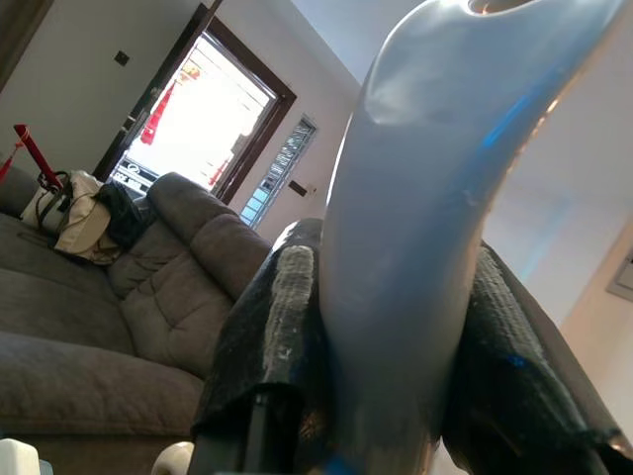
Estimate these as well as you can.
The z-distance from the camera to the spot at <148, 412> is 0.838 m.
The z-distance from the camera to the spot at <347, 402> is 0.062 m.
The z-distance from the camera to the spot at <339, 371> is 0.061 m.
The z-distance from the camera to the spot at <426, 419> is 0.062 m.
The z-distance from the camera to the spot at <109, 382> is 0.822 m.
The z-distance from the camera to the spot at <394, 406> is 0.061 m.
